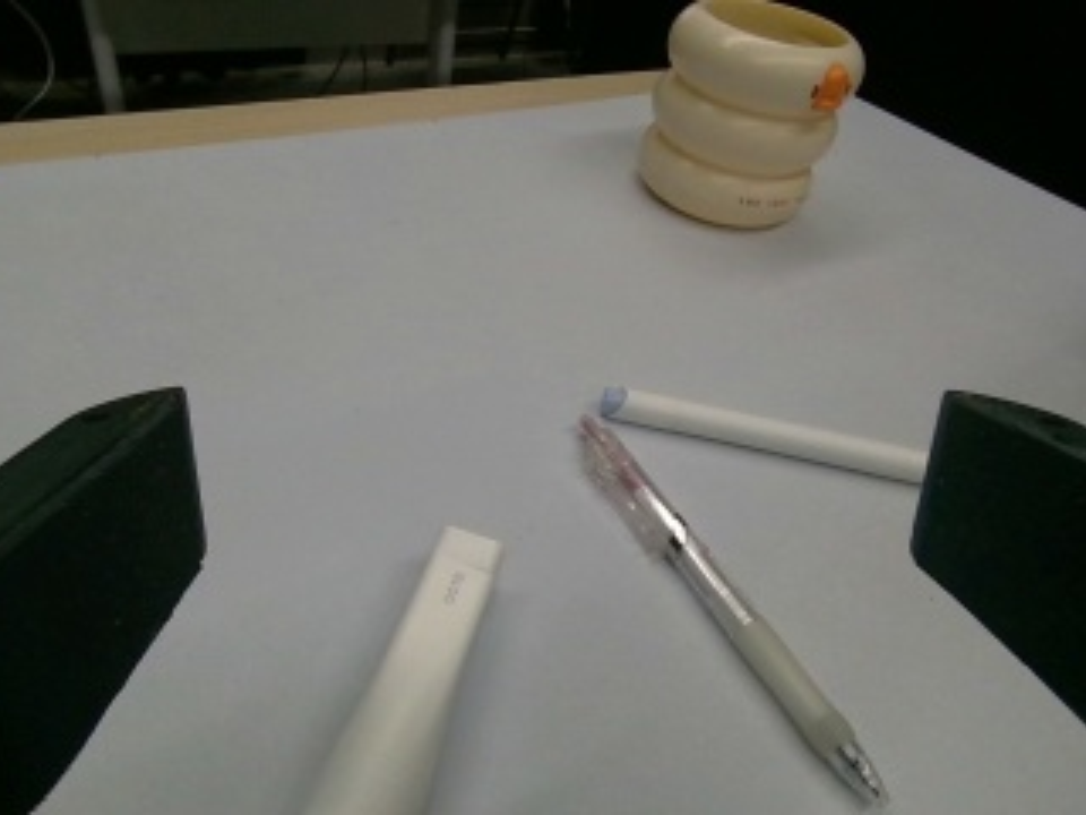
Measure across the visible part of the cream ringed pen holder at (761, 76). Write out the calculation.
Physical size ~ 9.8 cm
Edge pixels: (660, 84), (833, 142)
Size in the image = sqrt((833 - 660)**2 + (142 - 84)**2) = 182 px
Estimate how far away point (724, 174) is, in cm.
39.8
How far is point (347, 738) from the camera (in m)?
0.165
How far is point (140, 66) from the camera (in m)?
1.800
